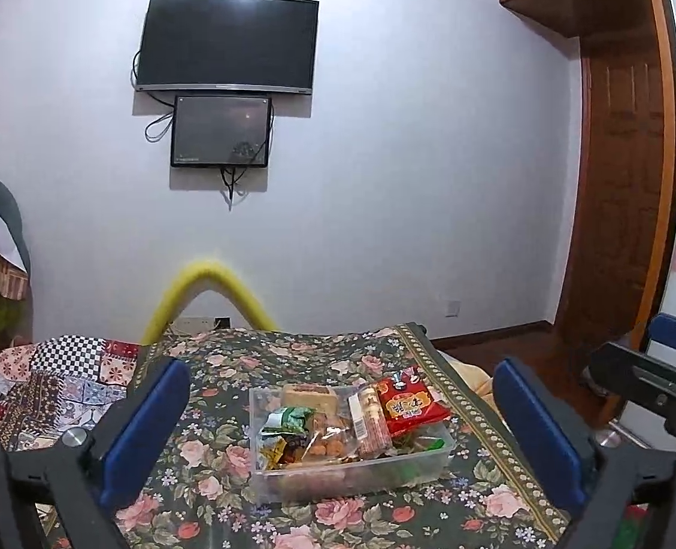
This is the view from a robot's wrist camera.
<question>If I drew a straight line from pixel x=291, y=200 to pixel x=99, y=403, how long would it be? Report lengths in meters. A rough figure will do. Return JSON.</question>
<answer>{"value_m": 1.1}</answer>
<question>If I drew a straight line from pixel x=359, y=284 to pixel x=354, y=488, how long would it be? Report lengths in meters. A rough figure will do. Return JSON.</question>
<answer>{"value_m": 1.4}</answer>
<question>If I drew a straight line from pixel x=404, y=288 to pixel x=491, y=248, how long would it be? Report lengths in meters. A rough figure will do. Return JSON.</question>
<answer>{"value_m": 0.6}</answer>
